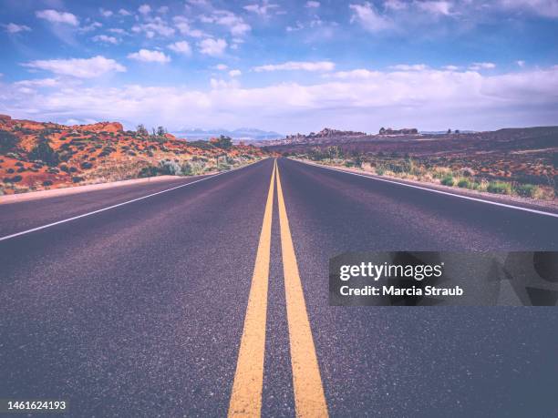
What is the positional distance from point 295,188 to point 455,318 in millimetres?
10186

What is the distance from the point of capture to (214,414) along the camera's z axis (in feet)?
4.93

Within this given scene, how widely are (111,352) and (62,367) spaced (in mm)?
271

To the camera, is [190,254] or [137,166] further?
[137,166]

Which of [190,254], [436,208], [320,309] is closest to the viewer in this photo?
[320,309]

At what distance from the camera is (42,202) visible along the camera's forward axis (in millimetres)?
10648

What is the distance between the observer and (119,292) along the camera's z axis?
9.59 feet

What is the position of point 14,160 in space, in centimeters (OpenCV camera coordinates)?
(-2756, -503, 3114)

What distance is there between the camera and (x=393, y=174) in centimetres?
1952

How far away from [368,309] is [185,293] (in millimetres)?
1683

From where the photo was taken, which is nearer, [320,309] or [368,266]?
[320,309]

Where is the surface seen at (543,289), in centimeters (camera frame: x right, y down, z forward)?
(246, 75, 278)

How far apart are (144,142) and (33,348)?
185 feet

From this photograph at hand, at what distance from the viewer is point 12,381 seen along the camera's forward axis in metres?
1.77

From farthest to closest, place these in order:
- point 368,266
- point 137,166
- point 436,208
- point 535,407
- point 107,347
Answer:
point 137,166 > point 436,208 > point 368,266 > point 107,347 > point 535,407

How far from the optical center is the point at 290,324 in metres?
2.25

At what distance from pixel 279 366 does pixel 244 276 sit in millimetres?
1484

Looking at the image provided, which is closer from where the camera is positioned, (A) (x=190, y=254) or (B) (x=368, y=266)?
(B) (x=368, y=266)

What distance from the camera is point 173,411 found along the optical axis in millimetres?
1541

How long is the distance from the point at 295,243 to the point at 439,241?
82.0 inches

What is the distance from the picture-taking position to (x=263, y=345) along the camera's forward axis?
2.01m

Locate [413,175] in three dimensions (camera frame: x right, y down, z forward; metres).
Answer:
(8.10, -2.03, 18.03)

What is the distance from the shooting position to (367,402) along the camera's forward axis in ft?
5.14
